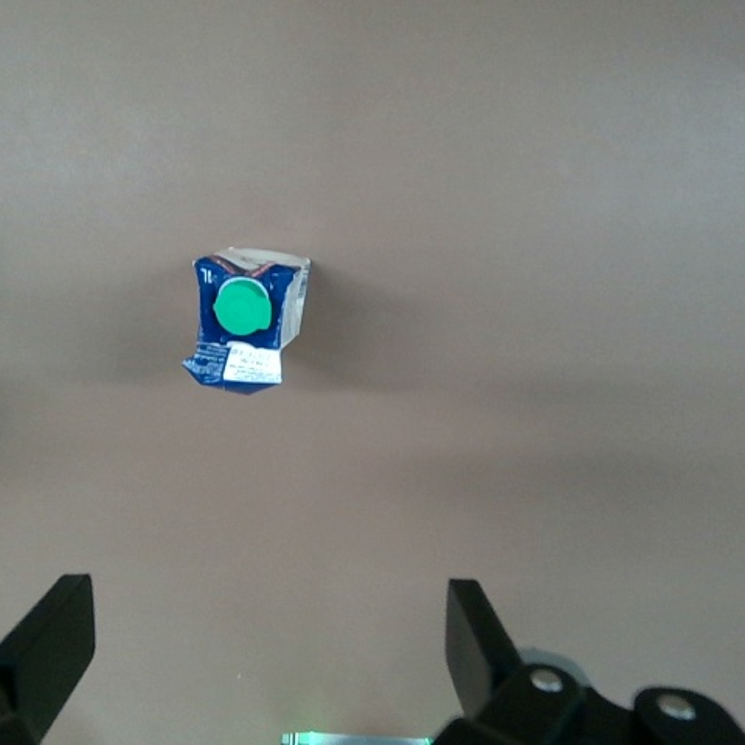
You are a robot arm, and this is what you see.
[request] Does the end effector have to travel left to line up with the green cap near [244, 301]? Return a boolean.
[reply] True
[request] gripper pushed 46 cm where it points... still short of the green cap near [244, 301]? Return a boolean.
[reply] False
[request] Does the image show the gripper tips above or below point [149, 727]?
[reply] Above
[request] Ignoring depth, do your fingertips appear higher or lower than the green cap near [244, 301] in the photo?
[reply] Lower
